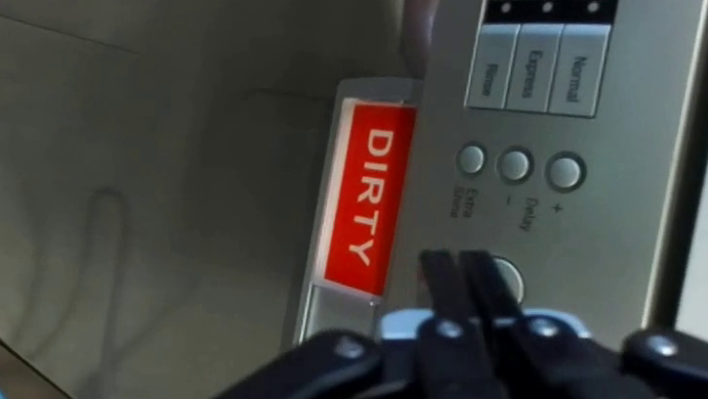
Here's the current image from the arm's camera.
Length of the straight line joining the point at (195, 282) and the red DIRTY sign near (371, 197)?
149 mm
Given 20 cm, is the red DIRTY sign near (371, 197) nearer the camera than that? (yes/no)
no
